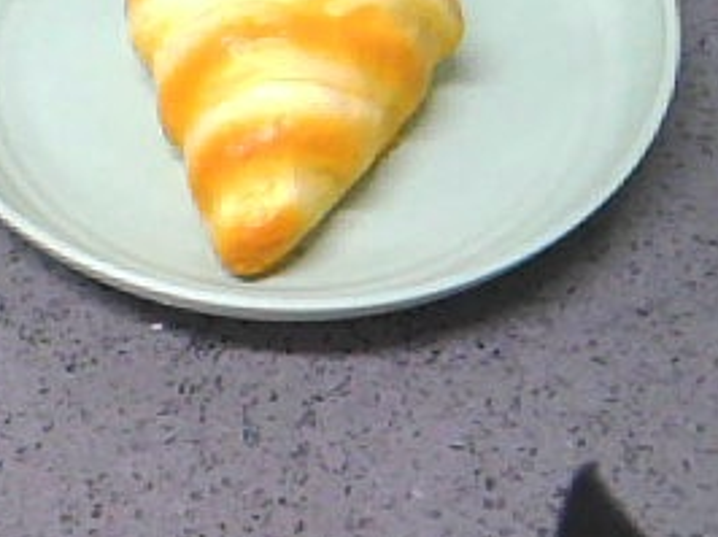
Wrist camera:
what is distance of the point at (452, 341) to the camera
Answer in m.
0.318 m.
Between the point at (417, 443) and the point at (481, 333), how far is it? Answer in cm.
3.4 cm.
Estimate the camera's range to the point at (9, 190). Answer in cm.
31.1 cm.
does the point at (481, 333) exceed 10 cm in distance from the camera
Yes.
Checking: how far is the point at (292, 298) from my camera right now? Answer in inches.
11.4 in.
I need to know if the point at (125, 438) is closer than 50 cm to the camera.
Yes.
